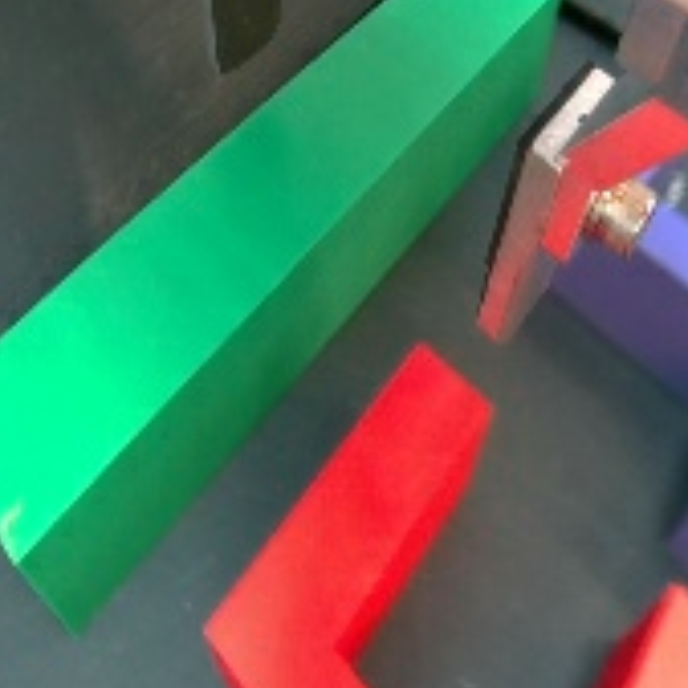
> Camera distance of the surface at (238, 413), in millimeters? Digits only.
161
> What is the distance between the camera and the surface at (238, 669), in millimeters? Digits only.
118
> If you measured straight from the surface at (307, 502) to the surface at (181, 372) with a ruler, what would you get, in millimeters? Digits only.
34
> Which is at less depth: the surface at (307, 502) or the surface at (339, 413)?
surface at (307, 502)
> Camera-to-surface at (181, 372) range, in millimeters? Digits only.
136
> Is the surface at (604, 624) nearer to the point the photo was taken from than the surface at (482, 213)?
yes
